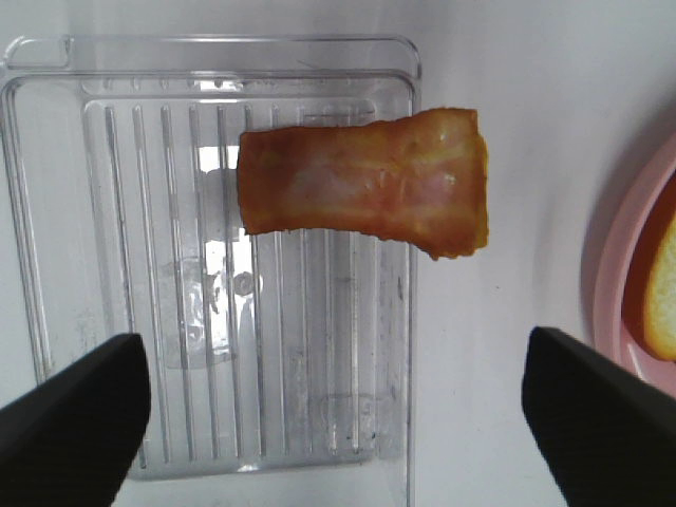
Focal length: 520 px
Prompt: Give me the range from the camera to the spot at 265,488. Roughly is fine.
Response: 25 cm.

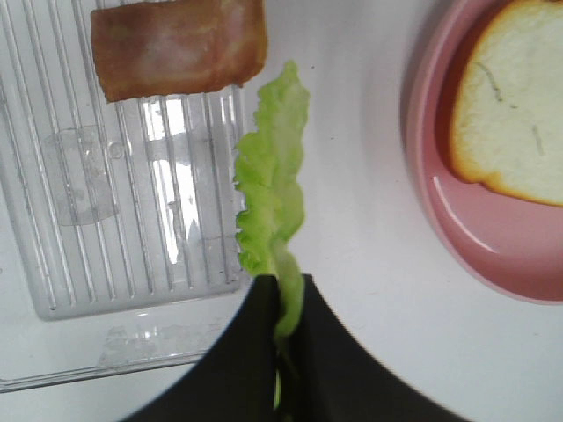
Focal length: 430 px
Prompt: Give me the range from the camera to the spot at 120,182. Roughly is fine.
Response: 23 cm.

